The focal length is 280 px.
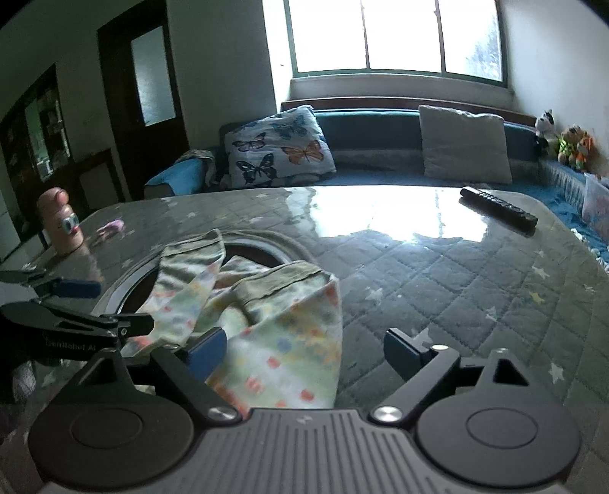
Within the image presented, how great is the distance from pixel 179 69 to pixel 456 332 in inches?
94.01

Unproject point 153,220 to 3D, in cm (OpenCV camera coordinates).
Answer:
(-32.1, -9.1, 53.5)

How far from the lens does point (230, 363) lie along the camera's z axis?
171mm

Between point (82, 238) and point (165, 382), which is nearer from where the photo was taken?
point (165, 382)

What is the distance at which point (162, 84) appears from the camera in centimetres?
202.7

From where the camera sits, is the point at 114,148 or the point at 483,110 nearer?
the point at 483,110

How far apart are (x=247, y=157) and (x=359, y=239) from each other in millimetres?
1356

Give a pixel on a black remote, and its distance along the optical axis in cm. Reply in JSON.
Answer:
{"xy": [499, 213], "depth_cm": 40.4}

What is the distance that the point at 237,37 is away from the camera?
147.5 cm

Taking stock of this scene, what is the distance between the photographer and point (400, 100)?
181.3 cm

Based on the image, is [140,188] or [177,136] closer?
[177,136]

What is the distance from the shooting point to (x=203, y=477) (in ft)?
0.122

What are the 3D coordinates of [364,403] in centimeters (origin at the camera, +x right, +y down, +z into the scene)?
(4.5, 10.5, 19.0)

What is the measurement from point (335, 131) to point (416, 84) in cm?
107.6

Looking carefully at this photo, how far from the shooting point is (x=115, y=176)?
2.257m

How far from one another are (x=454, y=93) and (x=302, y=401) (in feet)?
8.808

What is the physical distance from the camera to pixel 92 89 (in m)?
1.742

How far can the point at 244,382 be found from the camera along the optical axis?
0.157m
